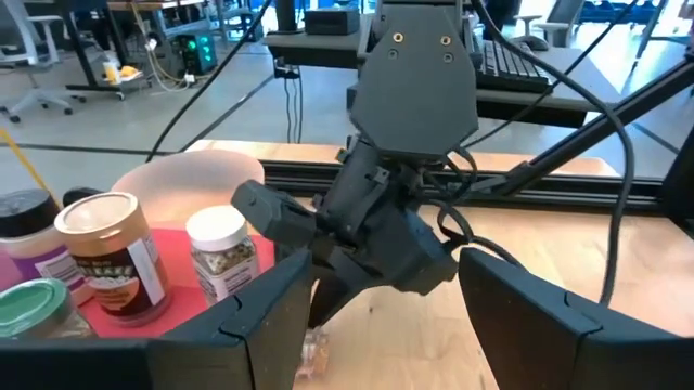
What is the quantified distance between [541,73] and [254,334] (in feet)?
2.623

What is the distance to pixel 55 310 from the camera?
0.204 metres

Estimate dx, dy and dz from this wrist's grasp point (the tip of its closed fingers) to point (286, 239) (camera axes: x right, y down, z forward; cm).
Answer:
(-4.8, 0.6, 10.0)

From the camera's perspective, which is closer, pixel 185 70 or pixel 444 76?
pixel 444 76

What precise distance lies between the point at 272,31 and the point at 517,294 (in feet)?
3.023

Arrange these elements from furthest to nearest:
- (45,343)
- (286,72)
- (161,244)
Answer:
1. (286,72)
2. (161,244)
3. (45,343)

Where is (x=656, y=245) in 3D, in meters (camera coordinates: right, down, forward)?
(0.366, 0.056, 0.414)

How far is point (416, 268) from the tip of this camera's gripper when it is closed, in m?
0.120

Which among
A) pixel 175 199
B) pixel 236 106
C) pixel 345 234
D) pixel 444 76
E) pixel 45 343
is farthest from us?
pixel 236 106

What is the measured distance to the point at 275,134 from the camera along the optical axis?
2.815m

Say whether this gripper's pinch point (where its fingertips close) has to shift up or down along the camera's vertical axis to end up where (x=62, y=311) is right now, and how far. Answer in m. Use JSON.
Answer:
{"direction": "down", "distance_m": 0.049}

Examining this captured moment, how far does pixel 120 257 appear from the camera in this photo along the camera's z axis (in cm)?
27.7

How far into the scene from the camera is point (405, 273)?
225mm

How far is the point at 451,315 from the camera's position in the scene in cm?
33.0

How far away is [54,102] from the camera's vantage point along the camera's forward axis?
315.8cm

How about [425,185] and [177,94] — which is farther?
[177,94]

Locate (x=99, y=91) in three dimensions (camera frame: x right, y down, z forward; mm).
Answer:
(-2624, -1121, 3640)

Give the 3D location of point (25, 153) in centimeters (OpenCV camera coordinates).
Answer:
(-236.3, -33.0, 253.4)

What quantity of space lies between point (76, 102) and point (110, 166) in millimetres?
1694

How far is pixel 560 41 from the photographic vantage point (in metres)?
2.706

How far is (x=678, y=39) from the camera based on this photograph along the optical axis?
4.140m

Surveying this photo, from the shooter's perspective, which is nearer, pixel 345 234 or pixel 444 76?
pixel 444 76

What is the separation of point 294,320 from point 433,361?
246 mm

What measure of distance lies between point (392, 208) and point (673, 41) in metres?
5.812

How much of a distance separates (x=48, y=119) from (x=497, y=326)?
13.390 feet

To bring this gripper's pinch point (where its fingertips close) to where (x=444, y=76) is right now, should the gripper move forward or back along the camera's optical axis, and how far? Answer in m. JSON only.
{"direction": "forward", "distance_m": 0.063}

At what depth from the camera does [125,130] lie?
113.00 inches
